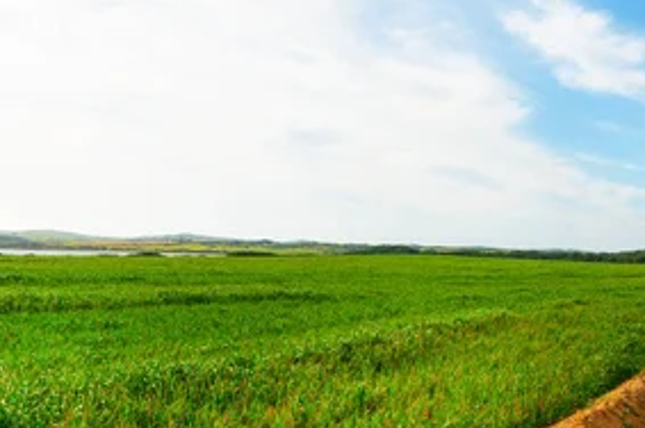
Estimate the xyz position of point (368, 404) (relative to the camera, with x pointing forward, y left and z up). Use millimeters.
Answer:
(10450, -754, -3027)

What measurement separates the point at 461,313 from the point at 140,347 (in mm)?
11931

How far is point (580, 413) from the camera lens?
10.4 metres

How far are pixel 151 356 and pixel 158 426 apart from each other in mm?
6037

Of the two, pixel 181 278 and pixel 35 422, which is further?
pixel 181 278

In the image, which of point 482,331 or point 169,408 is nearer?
point 169,408

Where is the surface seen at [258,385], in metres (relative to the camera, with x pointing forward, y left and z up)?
(11.77, 1.01, -2.98)

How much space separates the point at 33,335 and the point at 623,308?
21.2m

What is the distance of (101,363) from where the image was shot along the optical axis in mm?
14499

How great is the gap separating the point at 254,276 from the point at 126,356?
3460 centimetres

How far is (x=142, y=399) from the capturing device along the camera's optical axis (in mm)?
10853

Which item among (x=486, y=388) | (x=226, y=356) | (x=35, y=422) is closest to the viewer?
(x=35, y=422)

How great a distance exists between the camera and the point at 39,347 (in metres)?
17.2

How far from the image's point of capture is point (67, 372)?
1315cm

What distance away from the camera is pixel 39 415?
9.62 metres

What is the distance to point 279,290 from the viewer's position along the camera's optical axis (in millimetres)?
34939

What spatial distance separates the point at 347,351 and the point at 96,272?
125 feet

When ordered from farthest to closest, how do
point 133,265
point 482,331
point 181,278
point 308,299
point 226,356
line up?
point 133,265
point 181,278
point 308,299
point 482,331
point 226,356

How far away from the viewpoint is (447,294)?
3430cm

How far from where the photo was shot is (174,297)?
31.0 meters

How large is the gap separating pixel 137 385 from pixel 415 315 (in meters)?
13.8

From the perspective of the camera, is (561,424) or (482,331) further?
(482,331)

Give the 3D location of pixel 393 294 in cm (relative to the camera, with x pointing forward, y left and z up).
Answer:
(3405, -375, -424)
